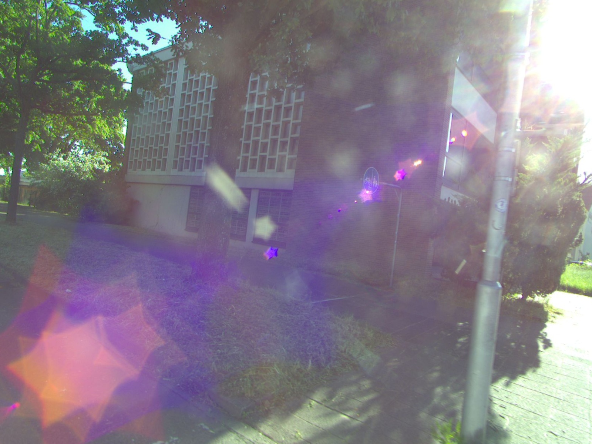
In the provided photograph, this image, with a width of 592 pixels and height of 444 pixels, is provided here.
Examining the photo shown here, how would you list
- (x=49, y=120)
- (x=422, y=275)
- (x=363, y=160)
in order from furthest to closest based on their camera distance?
1. (x=49, y=120)
2. (x=363, y=160)
3. (x=422, y=275)

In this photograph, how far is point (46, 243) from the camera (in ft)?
30.7

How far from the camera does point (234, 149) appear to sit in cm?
595

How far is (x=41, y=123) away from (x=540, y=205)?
90.7 ft

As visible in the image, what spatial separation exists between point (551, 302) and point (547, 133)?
9.23 m

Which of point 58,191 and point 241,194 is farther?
point 58,191

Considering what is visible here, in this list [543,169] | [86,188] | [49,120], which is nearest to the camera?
[543,169]

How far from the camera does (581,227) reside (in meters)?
8.27

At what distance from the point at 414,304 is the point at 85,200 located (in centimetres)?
2118

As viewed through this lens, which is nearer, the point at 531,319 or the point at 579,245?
the point at 531,319

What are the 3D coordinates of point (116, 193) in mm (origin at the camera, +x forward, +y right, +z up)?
(22641, -10938, 1648)

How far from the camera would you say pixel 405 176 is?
1165cm

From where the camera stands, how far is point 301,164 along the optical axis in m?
14.5

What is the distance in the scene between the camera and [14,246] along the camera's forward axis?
9023mm

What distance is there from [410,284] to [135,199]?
1879 cm

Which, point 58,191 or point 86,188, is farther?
point 58,191

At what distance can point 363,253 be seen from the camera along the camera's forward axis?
487 inches

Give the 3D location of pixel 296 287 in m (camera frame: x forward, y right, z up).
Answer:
(8.19, 0.02, -1.42)

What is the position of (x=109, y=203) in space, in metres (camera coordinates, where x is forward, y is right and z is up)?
(22.31, -11.20, 1.06)

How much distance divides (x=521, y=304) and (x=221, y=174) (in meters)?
7.34

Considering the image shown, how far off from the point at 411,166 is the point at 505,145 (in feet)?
30.8

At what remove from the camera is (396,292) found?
9.10m

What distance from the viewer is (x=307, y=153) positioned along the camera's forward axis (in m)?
14.3
